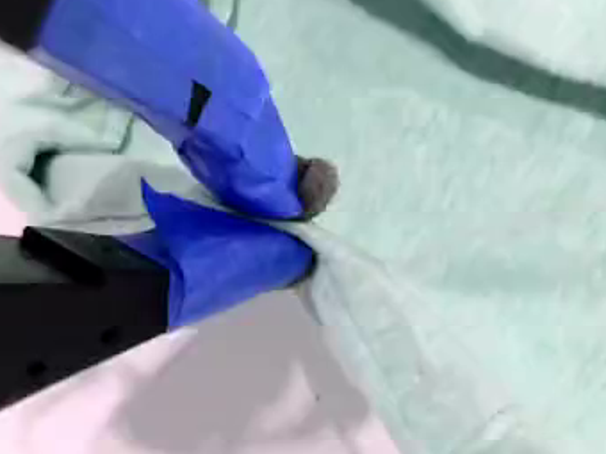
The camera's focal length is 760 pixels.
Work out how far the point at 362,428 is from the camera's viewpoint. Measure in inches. 6.8 in
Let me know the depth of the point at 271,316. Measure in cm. 18.9 cm
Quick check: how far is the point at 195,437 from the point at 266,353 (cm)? 3.1 cm
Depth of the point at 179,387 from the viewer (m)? 0.199 m
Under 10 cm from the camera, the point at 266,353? no
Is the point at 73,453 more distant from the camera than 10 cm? yes
